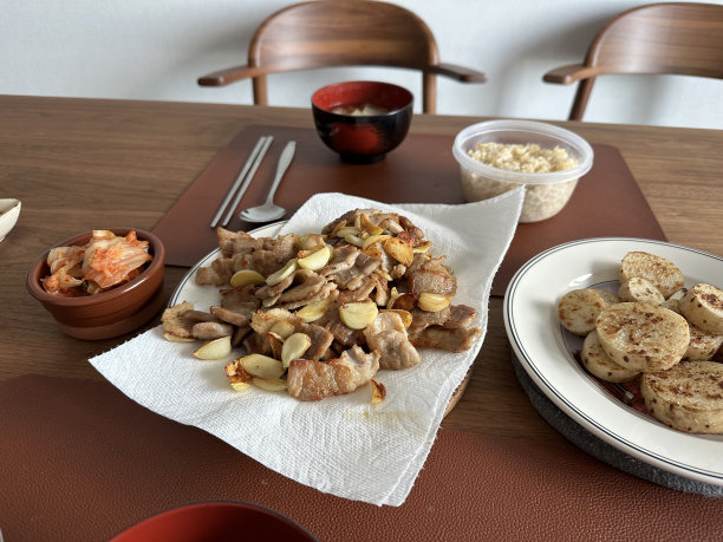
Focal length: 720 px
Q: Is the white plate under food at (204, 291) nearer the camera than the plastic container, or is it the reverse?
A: white plate under food
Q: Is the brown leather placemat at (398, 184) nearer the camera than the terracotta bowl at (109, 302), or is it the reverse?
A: terracotta bowl
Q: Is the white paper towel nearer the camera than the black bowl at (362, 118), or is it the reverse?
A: white paper towel
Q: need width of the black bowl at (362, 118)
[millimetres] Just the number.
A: 104
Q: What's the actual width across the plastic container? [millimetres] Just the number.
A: 125
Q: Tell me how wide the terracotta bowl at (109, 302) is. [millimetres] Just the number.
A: 90
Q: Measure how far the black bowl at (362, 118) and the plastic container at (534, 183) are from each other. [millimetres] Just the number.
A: 195
